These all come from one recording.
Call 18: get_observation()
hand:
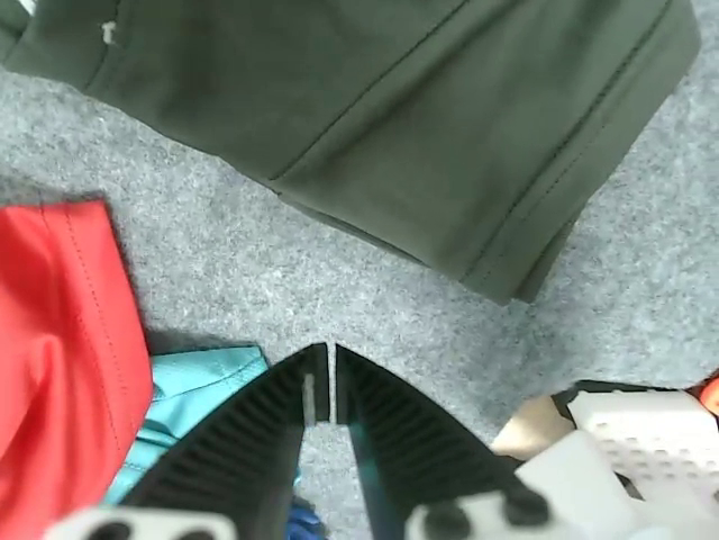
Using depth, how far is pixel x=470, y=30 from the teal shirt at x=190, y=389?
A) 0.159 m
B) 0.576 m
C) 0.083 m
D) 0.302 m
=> A) 0.159 m
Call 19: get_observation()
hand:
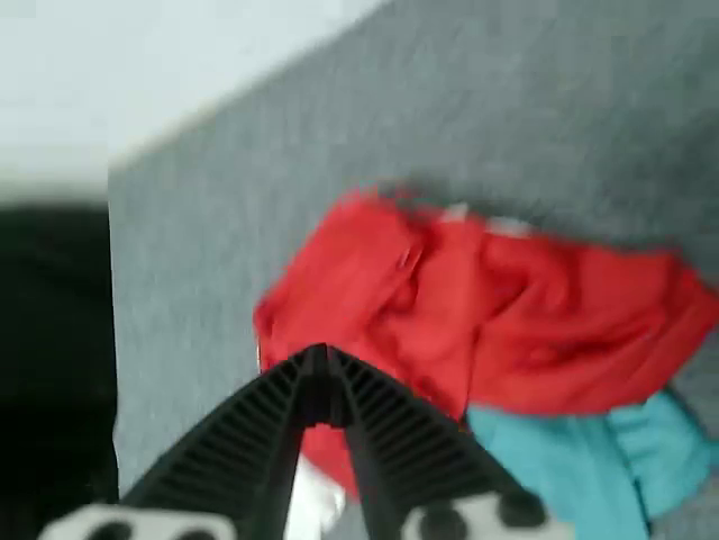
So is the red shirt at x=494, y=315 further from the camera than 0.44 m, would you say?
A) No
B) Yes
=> A) No
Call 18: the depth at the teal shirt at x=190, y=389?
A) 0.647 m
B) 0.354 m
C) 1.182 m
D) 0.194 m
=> D) 0.194 m
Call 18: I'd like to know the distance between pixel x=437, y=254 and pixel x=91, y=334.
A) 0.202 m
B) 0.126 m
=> B) 0.126 m
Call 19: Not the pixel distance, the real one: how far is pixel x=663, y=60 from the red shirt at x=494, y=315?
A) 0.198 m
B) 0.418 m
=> A) 0.198 m
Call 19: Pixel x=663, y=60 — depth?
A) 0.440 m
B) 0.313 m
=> B) 0.313 m
